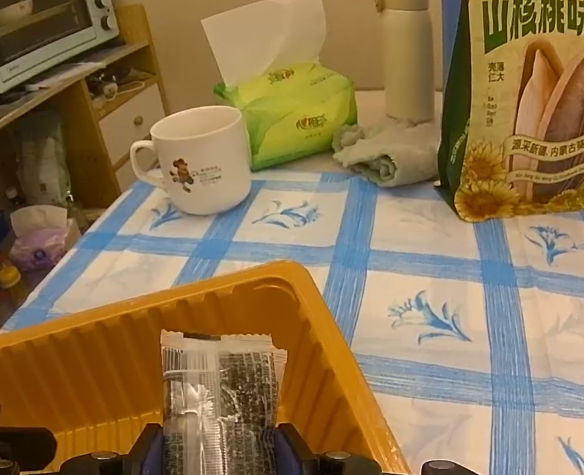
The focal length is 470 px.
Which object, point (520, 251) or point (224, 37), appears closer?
point (520, 251)

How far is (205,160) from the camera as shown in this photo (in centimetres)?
39.7

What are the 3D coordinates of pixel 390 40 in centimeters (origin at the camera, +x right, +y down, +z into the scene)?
(12.8, -25.0, 55.4)

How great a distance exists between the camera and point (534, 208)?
1.318 feet

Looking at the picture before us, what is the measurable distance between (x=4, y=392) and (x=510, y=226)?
0.411 metres

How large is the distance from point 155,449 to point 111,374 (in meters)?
0.157

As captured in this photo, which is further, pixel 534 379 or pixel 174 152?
pixel 174 152

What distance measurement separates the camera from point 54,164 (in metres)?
1.002

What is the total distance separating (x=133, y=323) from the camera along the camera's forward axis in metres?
0.239

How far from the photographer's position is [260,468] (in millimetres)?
125

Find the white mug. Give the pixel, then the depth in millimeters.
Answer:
[198,159], 395 millimeters

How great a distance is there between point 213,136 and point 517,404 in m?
0.303

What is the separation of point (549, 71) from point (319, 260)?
25.0 cm

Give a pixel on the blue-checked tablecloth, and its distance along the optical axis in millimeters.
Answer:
(505,327), 295 millimeters

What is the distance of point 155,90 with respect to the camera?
47.73 inches

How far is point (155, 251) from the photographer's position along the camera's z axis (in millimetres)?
400

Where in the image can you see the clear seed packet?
(221,422)

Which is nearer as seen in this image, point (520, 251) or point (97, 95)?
point (520, 251)

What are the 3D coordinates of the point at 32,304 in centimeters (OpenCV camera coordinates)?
(-21.6, 5.1, 35.2)

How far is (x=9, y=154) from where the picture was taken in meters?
1.086
